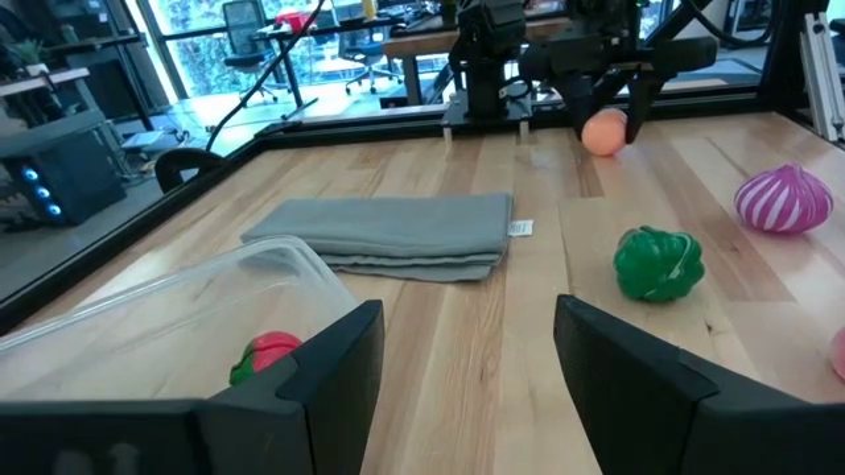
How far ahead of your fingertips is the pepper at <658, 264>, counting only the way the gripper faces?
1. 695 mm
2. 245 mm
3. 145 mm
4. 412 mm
3.
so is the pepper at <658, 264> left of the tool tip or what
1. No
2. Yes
1.
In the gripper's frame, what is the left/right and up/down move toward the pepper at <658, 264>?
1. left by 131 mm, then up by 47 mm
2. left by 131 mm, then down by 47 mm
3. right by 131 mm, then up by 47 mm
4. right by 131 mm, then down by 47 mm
4.
